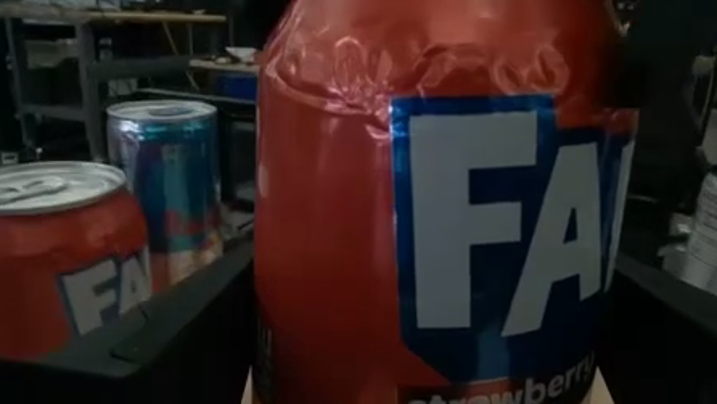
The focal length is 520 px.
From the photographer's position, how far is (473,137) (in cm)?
6.5

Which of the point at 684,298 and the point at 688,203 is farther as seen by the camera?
the point at 688,203

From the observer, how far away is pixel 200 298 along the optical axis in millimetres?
78

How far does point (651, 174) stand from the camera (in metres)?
0.407

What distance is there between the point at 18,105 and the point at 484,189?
12.734 feet

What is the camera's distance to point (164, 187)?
0.674 feet

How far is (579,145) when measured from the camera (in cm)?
6.7

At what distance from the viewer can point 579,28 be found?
0.066 meters

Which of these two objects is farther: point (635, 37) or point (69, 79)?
point (69, 79)

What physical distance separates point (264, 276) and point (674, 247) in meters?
0.445

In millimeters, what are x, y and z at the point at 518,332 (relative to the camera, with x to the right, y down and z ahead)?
(22, 18, 72)

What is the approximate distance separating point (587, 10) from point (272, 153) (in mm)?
49

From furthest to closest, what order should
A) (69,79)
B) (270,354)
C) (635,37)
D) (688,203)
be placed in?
(69,79) > (688,203) > (270,354) > (635,37)

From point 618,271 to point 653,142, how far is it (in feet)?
1.193

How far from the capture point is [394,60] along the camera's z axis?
0.214ft

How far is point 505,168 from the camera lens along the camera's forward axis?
0.215ft

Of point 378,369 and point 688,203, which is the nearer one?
point 378,369

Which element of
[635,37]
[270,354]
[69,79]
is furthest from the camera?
[69,79]

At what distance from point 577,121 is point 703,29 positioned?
1.8 centimetres

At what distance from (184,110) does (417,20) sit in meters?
0.173

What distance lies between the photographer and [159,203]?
0.206 metres

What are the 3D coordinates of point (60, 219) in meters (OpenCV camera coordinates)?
(-0.093, 0.005, 0.167)

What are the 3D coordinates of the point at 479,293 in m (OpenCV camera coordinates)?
(0.016, 0.012, 0.069)
